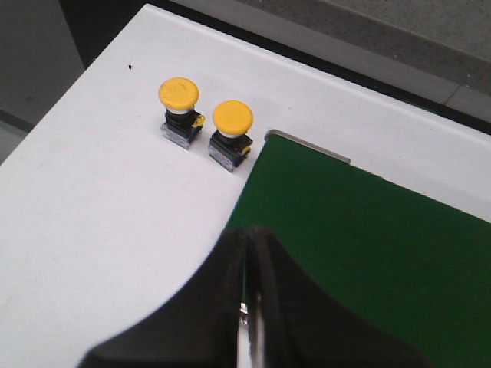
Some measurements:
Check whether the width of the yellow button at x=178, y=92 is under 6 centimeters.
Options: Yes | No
Yes
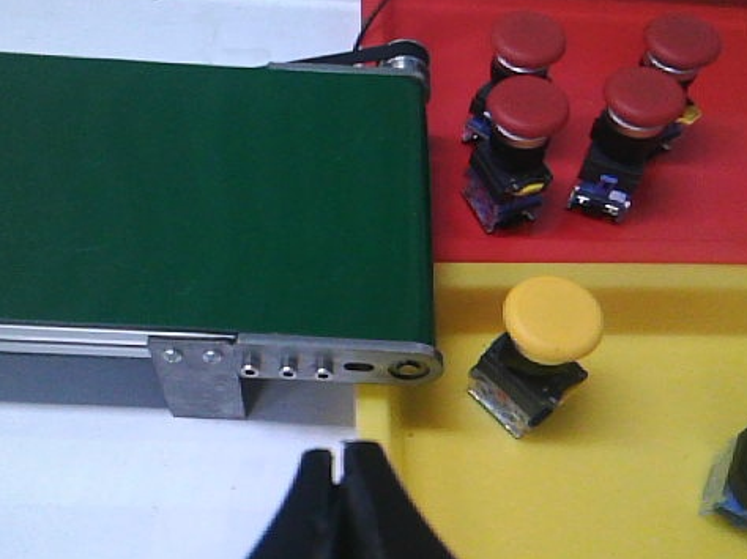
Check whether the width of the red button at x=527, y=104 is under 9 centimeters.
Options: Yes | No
Yes
